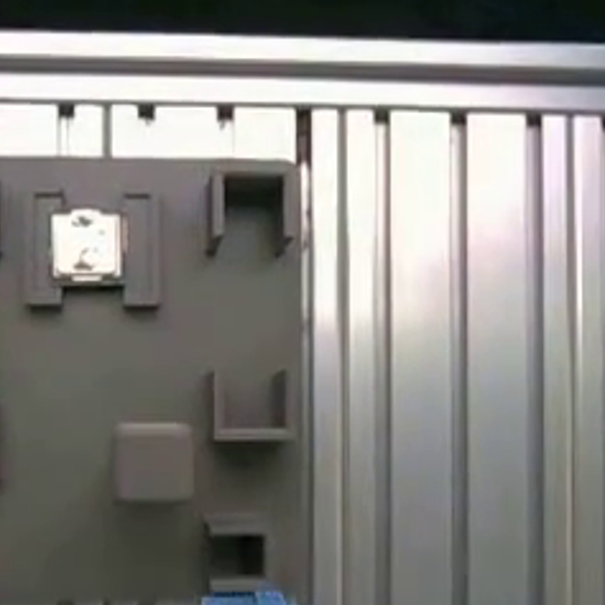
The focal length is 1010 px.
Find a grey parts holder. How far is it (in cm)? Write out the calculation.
Pixel: (93, 320)
Edge pixels: (91, 159), (91, 601)
Apparent span = 601 - 159 = 442 px
Real span ≈ 21.6 cm
Depth = focal length * real span / apparent span = 1010 * 21.6 / 442 = 49.4 cm
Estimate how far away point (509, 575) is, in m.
0.517
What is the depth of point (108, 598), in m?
0.497
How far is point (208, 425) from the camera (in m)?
0.498
